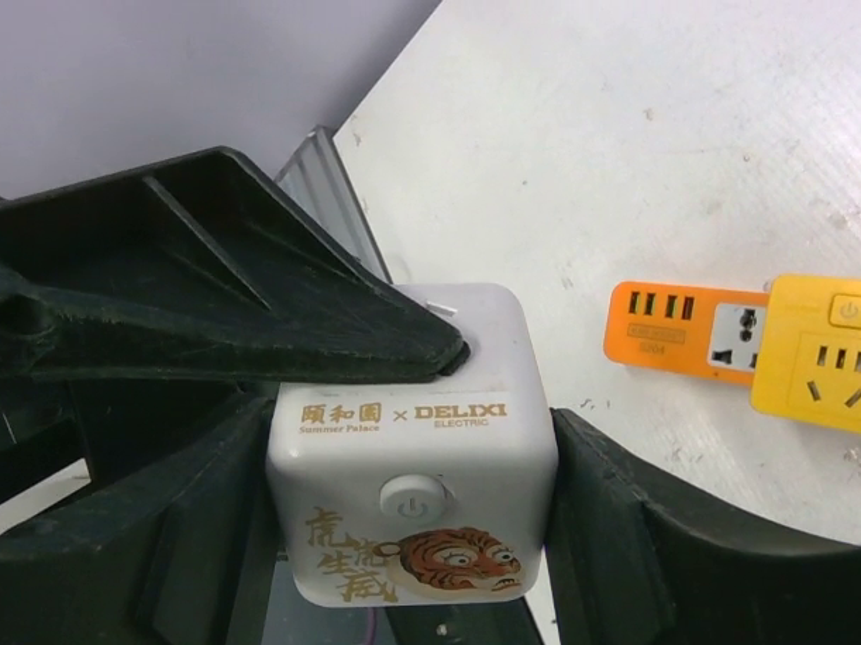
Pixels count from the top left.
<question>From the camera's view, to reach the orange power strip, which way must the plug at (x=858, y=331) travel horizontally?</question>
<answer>left</answer>
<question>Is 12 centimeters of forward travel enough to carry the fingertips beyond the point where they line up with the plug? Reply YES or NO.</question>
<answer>YES</answer>
